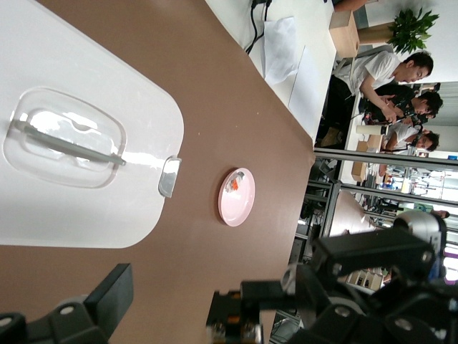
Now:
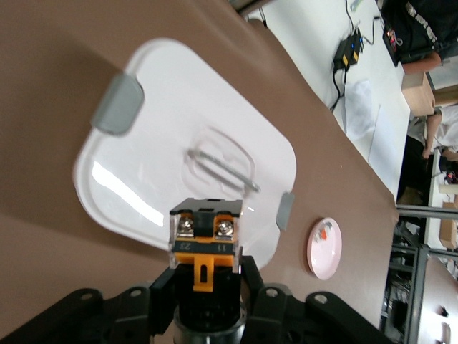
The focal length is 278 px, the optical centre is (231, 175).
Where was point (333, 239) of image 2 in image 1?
[245, 188]
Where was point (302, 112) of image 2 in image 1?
[211, 54]
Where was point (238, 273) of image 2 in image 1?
moved
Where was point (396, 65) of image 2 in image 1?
[325, 1]
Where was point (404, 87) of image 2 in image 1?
[332, 26]
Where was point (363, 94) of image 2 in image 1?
[287, 34]
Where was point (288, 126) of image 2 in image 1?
[194, 72]
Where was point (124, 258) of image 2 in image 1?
out of view
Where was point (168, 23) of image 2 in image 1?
out of view
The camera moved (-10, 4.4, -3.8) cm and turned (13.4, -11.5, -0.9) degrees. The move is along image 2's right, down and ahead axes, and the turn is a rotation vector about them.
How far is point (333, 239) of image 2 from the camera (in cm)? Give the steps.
Match in image 1: (245, 188)
Lens distortion: small
Without the rotation = (245, 188) rotated by (-13.4, 11.5, 0.9) degrees = (304, 258)
Parallax in x = 304 - 333 = -29 px
Pixels from centre = 304 - 231 = 73 px
Depth = (focal length × move right - pixels from centre × move ahead) / parallax = (278 × (-10) - 73 × (-3.8)) / (-29) = (-2780 - (-277.4)) / (-29) = -2502.6 / (-29) = 86.3 cm
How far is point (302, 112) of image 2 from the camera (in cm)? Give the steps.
Match in image 1: (211, 54)
Lens distortion: small
Without the rotation = (211, 54) rotated by (-13.4, 11.5, 0.9) degrees = (268, 125)
Parallax in x = 268 - 302 = -34 px
Pixels from centre = 268 - 231 = 37 px
Depth = (focal length × move right - pixels from centre × move ahead) / parallax = (278 × (-10) - 37 × (-3.8)) / (-34) = (-2780 - (-140.6)) / (-34) = -2639.4 / (-34) = 77.6 cm
